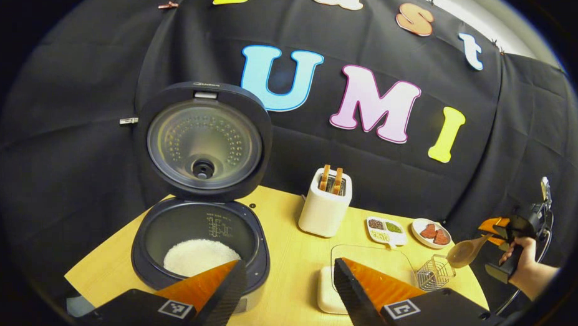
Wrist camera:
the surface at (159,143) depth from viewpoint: 28.4 cm
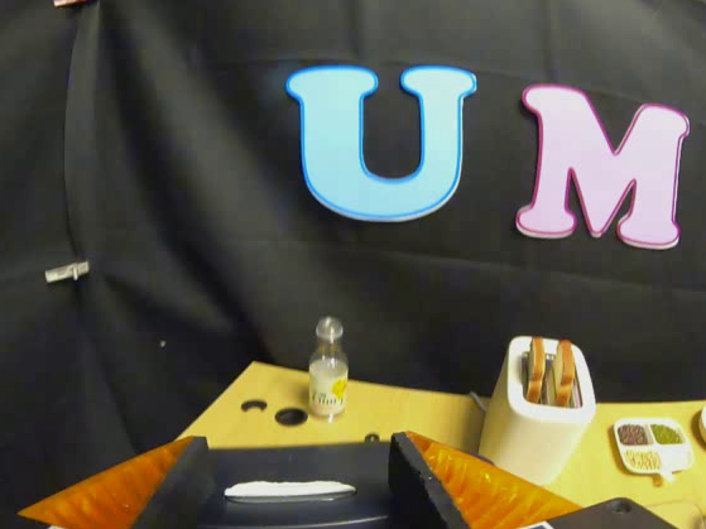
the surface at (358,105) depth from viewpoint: 63.7 cm
